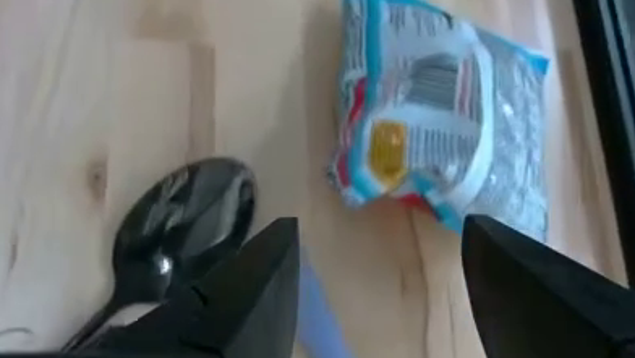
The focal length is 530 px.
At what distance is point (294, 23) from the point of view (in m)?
0.271

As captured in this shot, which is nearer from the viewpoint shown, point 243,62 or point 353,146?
point 353,146

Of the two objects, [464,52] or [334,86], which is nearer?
[464,52]

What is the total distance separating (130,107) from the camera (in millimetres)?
237

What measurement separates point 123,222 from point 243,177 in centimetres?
5.3

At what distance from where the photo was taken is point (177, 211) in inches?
8.73

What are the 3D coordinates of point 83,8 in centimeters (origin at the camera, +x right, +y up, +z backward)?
(-10.7, 7.8, -24.2)

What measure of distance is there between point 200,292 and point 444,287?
0.207 metres

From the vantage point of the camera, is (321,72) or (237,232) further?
(321,72)

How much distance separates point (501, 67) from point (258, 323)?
0.202m

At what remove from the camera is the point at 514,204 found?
206 millimetres

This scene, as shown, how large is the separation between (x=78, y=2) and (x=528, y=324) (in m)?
0.239

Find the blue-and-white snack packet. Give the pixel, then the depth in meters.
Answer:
(439, 123), 0.210 meters

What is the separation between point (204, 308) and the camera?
0.225ft

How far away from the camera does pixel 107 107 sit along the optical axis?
0.770ft

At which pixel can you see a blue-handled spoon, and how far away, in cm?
(187, 227), 22.1 cm

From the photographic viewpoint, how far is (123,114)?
236 mm

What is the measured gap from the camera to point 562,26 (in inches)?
12.80

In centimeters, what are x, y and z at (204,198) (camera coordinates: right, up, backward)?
(-4.7, -0.8, -22.5)
